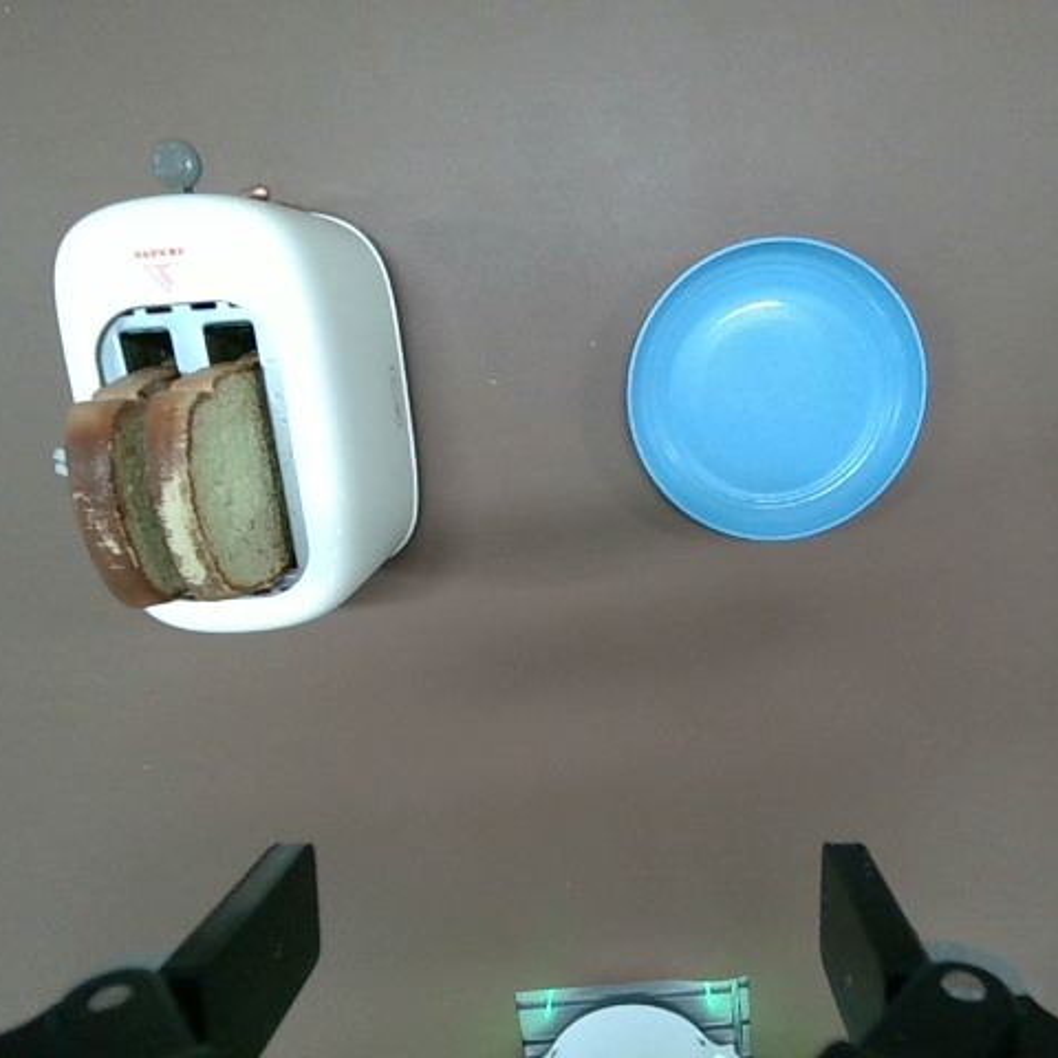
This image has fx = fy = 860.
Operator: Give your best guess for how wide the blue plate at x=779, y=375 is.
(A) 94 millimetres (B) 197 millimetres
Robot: (B)
